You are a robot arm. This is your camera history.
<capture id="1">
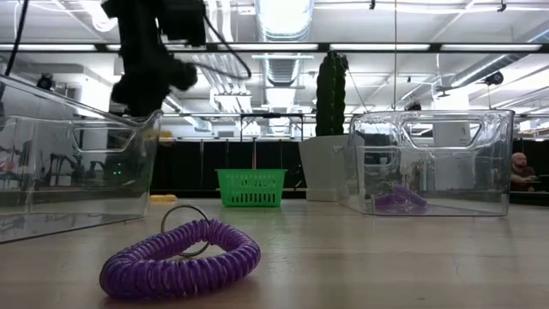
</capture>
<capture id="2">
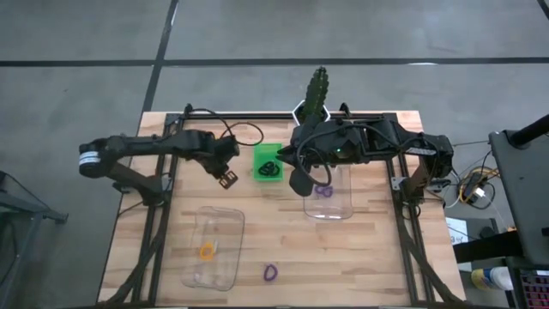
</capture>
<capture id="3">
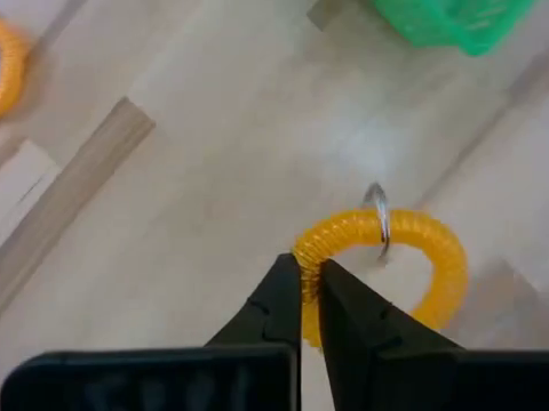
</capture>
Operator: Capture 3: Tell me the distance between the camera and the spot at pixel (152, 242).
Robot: 22.9 cm
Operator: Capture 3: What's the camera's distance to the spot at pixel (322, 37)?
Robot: 21.9 cm
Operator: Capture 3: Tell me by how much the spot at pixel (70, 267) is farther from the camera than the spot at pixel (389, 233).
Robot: 12.1 cm
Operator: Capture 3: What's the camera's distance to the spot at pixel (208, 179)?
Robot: 22.6 cm
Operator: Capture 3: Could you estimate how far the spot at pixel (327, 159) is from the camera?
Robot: 22.8 cm
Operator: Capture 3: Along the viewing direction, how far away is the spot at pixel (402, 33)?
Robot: 20.6 cm
